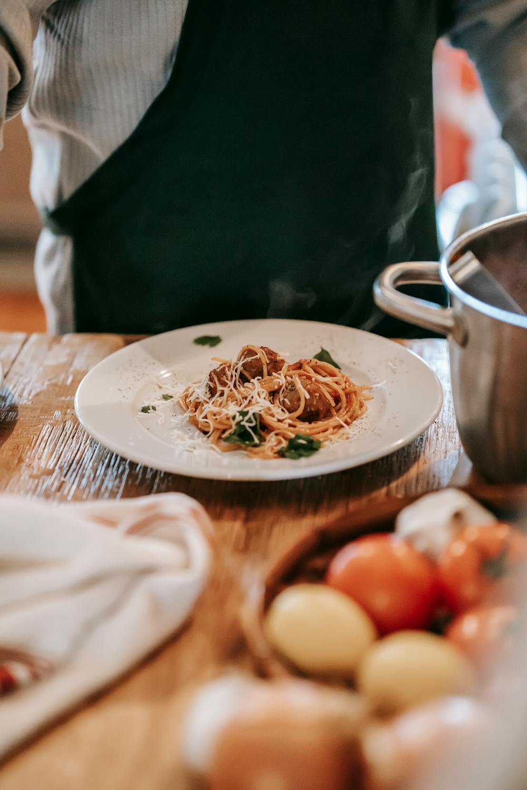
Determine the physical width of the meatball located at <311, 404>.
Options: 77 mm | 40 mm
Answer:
40 mm
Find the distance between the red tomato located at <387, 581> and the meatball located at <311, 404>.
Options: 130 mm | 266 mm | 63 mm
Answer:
266 mm
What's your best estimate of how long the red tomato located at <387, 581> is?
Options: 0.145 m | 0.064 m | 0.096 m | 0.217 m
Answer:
0.064 m
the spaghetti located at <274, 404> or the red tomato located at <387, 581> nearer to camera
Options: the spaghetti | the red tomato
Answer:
the red tomato
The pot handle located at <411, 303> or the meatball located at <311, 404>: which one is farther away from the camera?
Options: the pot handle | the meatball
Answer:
the meatball
